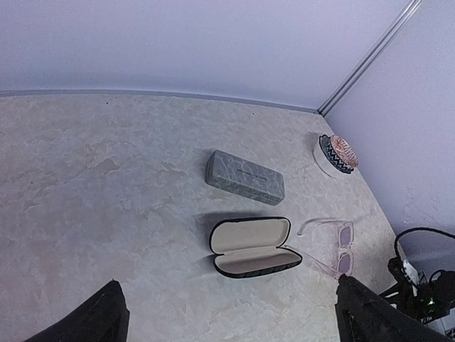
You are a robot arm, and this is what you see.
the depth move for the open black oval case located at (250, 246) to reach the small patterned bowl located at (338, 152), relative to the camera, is farther
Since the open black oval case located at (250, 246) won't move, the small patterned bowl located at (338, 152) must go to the left in the image to meet it.
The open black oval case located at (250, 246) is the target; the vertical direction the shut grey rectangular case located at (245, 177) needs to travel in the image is down.
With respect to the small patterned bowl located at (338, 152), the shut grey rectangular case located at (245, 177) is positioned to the left in the frame.
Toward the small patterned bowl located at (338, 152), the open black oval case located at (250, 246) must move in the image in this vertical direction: up.
